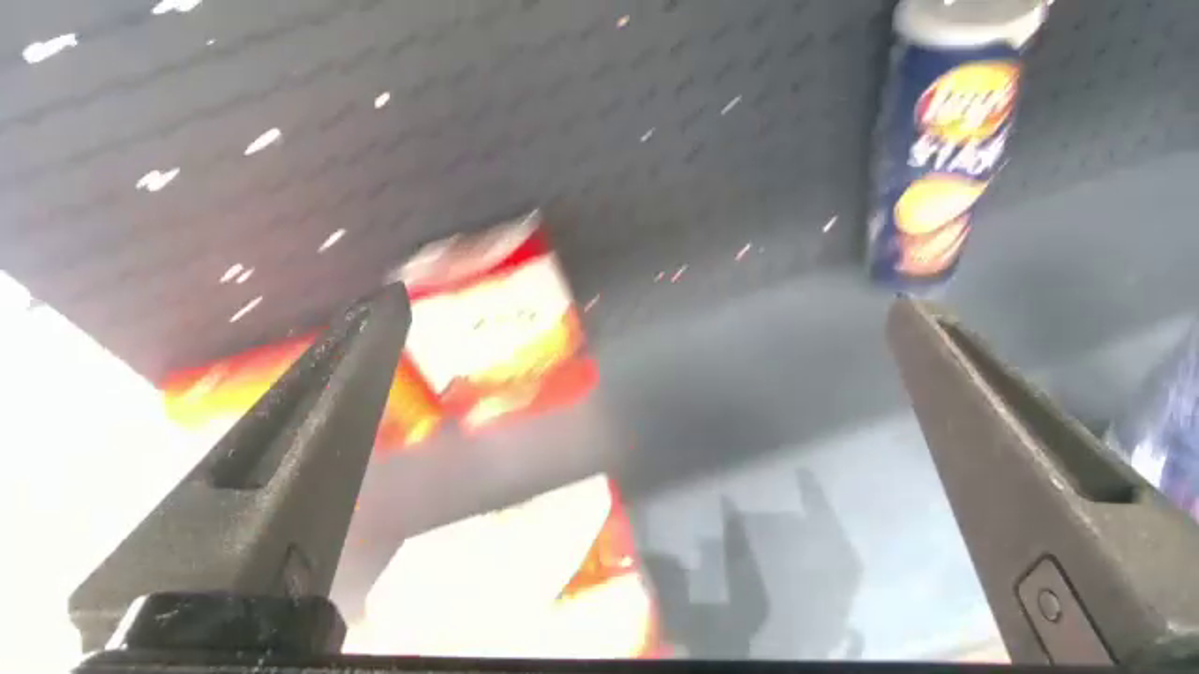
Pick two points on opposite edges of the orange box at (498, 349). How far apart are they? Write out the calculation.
Actual size ~ 13.5 cm
Edge pixels: (464, 235), (517, 412)
Size in pixels = sqrt((517 - 464)**2 + (412 - 235)**2) = 185 px
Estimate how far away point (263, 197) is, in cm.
35.8
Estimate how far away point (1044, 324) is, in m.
0.454
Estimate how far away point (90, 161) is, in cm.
32.2
